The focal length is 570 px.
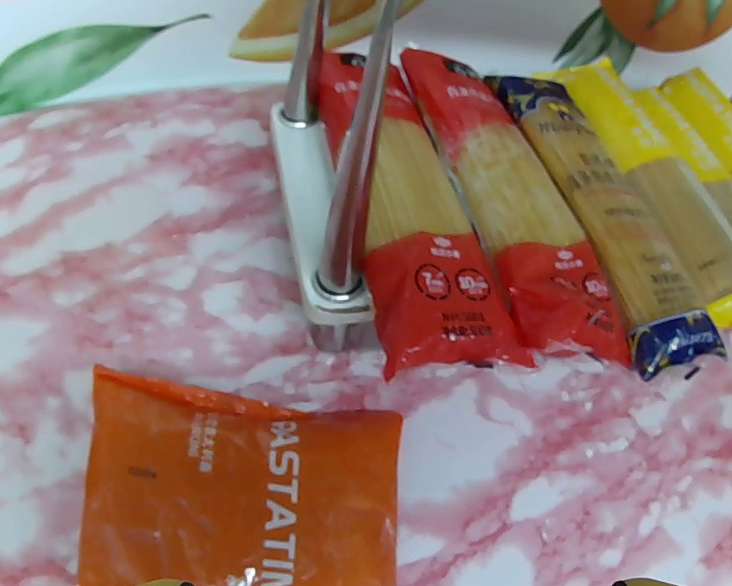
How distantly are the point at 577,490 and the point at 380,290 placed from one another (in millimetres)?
189

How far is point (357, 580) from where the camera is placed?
0.265 metres

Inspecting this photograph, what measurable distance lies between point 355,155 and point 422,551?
222 mm

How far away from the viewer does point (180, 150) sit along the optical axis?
1.559 feet

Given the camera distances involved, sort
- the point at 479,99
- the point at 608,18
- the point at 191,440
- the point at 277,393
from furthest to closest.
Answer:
the point at 608,18 > the point at 479,99 > the point at 277,393 > the point at 191,440

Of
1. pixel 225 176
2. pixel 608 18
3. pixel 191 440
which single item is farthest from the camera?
pixel 608 18

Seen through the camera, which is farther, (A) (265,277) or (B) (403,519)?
(A) (265,277)

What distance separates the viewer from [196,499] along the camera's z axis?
26.0 cm

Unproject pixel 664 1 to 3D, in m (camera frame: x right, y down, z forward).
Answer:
(0.353, -0.365, 0.548)

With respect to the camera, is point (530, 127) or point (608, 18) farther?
point (608, 18)

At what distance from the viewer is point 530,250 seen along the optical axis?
31.9 centimetres

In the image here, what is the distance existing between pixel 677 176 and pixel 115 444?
1.418 feet

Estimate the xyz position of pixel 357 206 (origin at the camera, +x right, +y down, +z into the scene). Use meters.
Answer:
(-0.004, -0.041, 0.270)

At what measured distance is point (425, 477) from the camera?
1.102 feet

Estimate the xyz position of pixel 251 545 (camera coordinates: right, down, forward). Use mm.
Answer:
(-57, 120, 252)

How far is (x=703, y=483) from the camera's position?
1.164 ft

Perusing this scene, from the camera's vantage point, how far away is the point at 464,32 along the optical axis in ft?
1.874

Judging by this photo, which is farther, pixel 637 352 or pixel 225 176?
pixel 225 176

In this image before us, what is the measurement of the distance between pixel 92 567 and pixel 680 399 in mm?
424

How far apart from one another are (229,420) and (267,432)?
2.2 cm

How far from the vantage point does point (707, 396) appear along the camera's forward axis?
0.403 meters

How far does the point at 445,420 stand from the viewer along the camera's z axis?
1.183ft

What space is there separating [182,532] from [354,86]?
1.011ft
